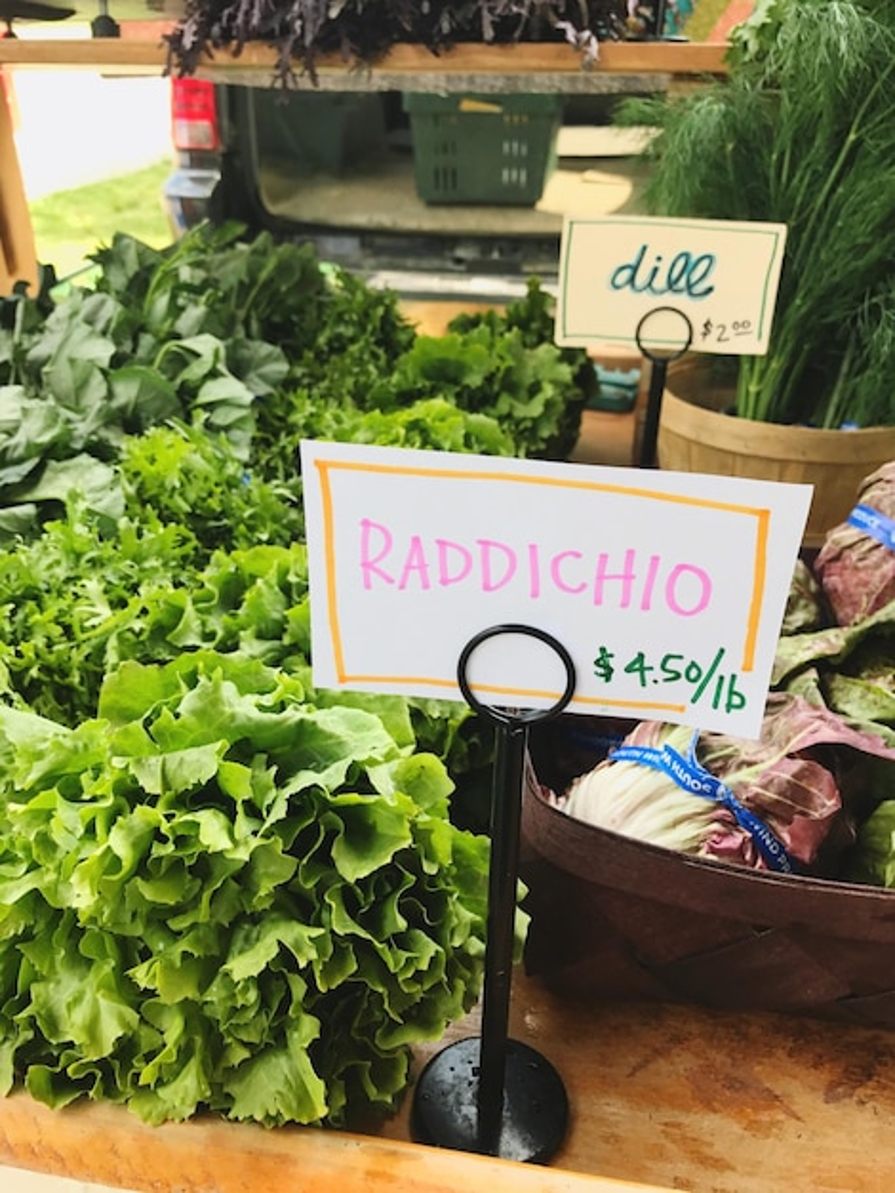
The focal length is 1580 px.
Prompt: how long is the price tag at [669, 283] actually, not in the image
Roughly is fine. Say it as you would aloud.
Response: Twelve centimetres.

Prompt: If you measured the white sign with orange border at [549, 574] with a tape, what would you get along its longest side? Roughly is fine. Say it as you would aloud.
Response: Eighteen centimetres.

Prompt: Camera-to-price tag at [669, 283] range? Roughly is fine. Say it as you would aloud.
Response: Eighty-nine centimetres.

Prompt: In terms of distance to the camera, which is greater: the blue plastic band at [711, 791] or the white sign with orange border at [549, 574]?
Response: The blue plastic band.

Prompt: Report the longest visible dimension of the black metal stand at [492, 1062]. Roughly is fine. Say it as you would aloud.
Response: Twenty-two centimetres.

Prompt: Work out how far the blue plastic band at [711, 791] is from the white sign with orange border at [549, 574]. Roughly is fine. Say it as you would aloud.
Response: Seventeen centimetres.

